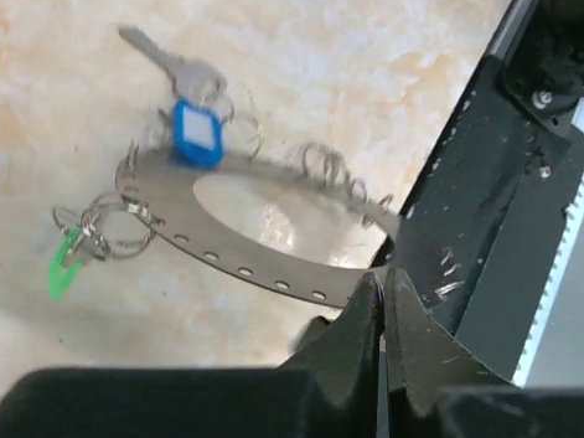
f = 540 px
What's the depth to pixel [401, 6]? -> Close to 13.2 inches.
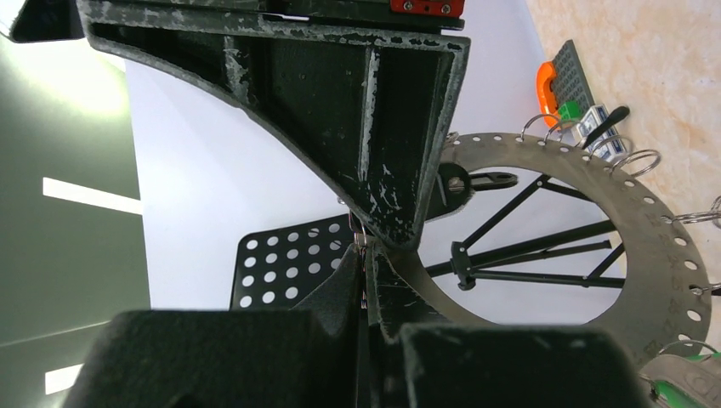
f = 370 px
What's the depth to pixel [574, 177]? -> Close to 7.8 inches.
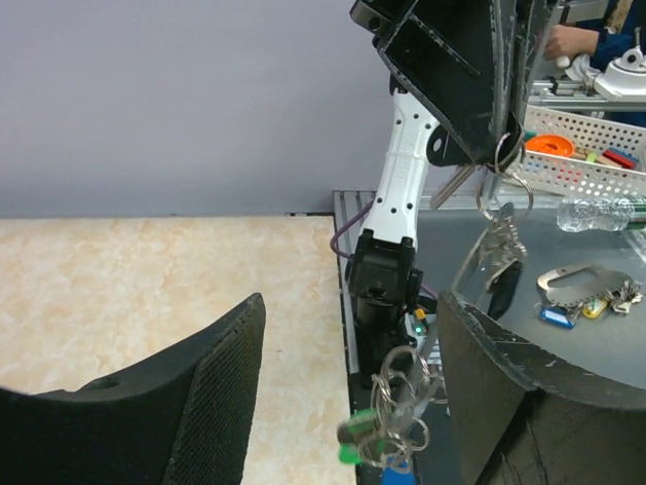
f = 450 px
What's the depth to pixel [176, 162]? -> Close to 31.0 inches.
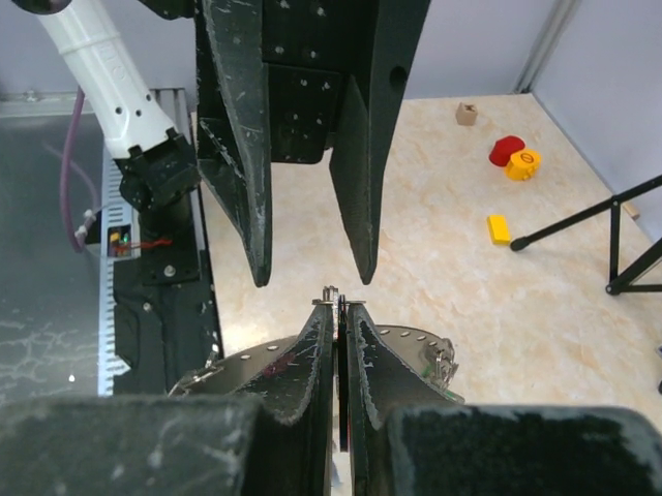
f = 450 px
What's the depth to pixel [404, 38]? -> Close to 6.5 inches.
